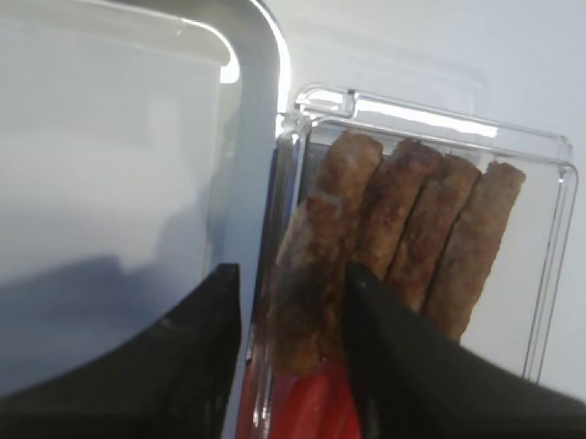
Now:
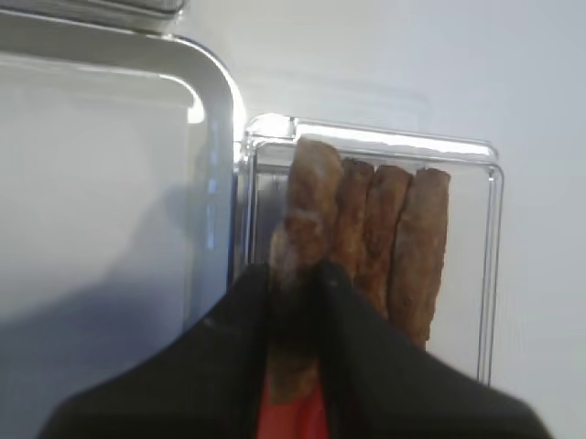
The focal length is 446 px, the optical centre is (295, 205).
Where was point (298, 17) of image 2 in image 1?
out of view
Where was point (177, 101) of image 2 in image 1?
[210, 55]
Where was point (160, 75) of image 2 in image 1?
[193, 22]
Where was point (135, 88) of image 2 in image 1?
[163, 35]
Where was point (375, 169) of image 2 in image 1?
[442, 158]
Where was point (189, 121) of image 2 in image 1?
[222, 80]
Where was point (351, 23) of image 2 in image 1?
out of view
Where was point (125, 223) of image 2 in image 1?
[141, 196]
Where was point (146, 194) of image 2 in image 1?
[166, 163]
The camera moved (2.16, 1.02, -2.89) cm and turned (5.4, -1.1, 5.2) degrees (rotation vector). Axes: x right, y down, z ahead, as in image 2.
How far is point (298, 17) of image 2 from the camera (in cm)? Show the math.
Same point in image 1: out of view, so can't triangulate
Estimated depth ≈ 24.0 cm
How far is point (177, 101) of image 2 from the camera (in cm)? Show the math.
Same point in image 1: (210, 55)
Lens distortion: small
With the camera's turn undone = (210, 55) rotated by (-5.4, 1.1, -5.2) degrees = (210, 108)
Shift in x = 210 - 177 = 33 px
Pixels from centre = 210 - 295 = -85 px
Depth = (focal length · move right - pixels from centre · move ahead) / shift = (446 · 2.16 - (-85) · (-2.89)) / 33 = (963.36 - 245.65) / 33 = 717.71 / 33 = 21.7 cm
